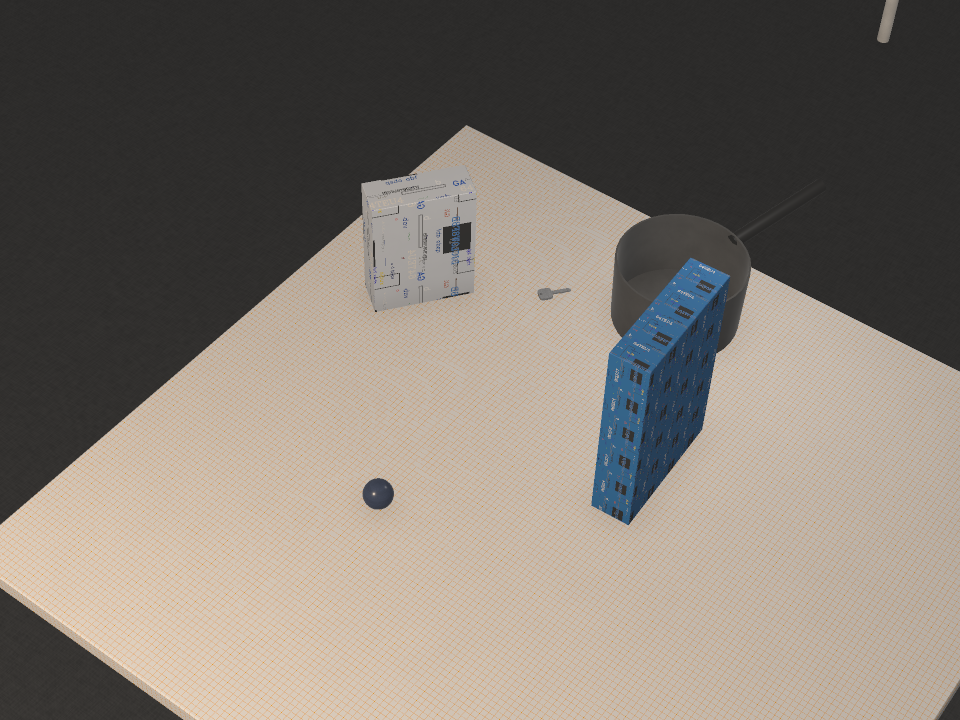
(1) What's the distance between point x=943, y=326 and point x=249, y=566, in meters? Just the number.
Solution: 1.75
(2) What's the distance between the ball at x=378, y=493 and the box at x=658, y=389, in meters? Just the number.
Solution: 0.42
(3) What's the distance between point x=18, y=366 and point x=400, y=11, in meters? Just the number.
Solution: 1.35
